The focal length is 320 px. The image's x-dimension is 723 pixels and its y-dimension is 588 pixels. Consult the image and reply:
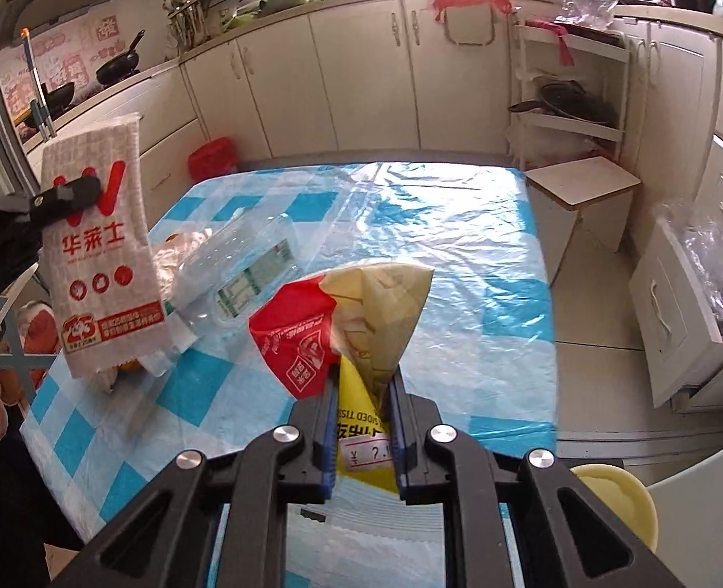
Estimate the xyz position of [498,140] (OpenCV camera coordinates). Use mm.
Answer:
(531, -603, 1054)

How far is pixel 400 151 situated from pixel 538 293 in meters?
1.20

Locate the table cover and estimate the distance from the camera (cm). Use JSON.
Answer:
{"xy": [468, 240], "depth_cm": 26.0}

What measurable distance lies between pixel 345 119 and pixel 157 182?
91.1 centimetres

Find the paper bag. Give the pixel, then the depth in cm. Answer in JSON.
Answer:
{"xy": [102, 240], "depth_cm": 12.4}

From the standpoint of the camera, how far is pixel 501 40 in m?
0.75

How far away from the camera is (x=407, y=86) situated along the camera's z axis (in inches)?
40.13

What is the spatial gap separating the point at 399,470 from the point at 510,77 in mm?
1244

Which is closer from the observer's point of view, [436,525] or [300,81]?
[436,525]

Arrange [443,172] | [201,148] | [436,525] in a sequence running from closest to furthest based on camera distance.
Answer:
1. [436,525]
2. [443,172]
3. [201,148]

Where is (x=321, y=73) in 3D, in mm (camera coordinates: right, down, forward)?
(-166, -898, 1061)

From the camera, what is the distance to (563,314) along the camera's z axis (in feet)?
2.19

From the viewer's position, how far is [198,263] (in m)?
0.22

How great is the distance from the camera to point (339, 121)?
122.0 centimetres

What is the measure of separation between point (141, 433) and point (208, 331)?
104 mm

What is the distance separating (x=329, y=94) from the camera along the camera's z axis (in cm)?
112.8

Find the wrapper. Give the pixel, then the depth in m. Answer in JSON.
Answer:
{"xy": [308, 348], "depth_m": 0.113}

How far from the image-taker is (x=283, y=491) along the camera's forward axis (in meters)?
0.06

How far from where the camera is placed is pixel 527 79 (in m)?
0.72

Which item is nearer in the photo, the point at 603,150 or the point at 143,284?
the point at 143,284
